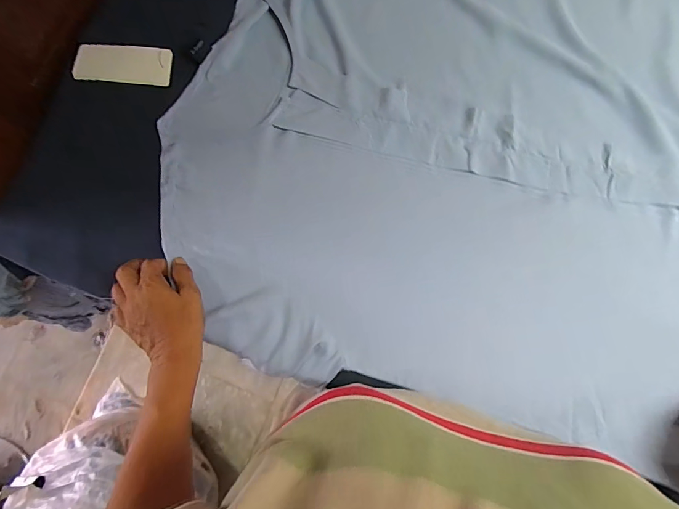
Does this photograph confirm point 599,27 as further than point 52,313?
No

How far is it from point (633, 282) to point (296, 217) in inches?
15.27

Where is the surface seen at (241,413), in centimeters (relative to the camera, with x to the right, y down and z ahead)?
(-32.1, 52.4, 121.0)

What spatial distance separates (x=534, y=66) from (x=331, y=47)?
0.246 metres

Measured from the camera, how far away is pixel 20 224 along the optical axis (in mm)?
438

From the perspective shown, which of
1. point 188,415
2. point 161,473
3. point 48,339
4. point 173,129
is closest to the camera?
point 161,473

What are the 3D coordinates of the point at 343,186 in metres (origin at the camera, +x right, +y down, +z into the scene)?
(0.005, -0.080, 0.434)

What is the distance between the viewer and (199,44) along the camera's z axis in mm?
453

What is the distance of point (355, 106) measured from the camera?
44.3 cm

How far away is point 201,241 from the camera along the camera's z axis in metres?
0.425

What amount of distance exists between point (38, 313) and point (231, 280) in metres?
0.945

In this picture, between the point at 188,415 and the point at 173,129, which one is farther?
the point at 173,129

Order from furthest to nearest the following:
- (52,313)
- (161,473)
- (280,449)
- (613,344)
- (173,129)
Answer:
(52,313), (173,129), (613,344), (161,473), (280,449)

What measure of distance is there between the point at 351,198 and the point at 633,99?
0.347m

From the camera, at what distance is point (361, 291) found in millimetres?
424

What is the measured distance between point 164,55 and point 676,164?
0.621 m

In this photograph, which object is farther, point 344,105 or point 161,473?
point 344,105

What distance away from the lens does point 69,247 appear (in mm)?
417

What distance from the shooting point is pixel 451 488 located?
0.644ft

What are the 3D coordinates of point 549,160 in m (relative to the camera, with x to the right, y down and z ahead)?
(0.244, -0.109, 0.427)

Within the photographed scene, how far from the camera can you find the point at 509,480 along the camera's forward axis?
8.45 inches

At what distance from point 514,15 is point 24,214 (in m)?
0.635

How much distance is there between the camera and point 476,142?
0.433 m
